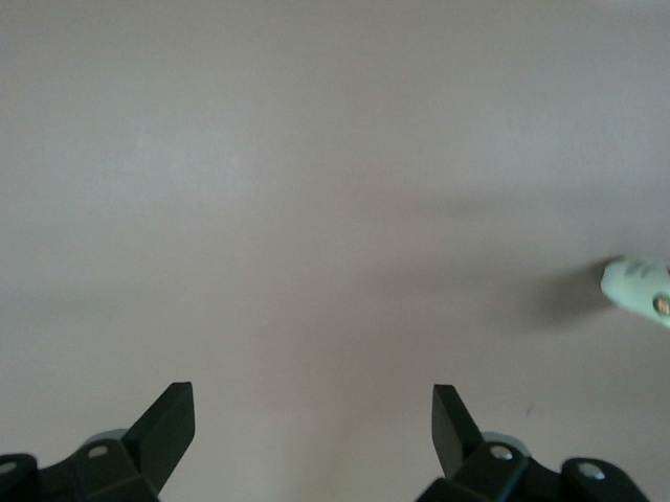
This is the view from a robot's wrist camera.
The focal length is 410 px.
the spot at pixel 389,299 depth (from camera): 0.59 m.
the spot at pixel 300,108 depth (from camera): 0.53 m.
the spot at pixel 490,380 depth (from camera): 0.61 m.
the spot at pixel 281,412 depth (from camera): 0.61 m.
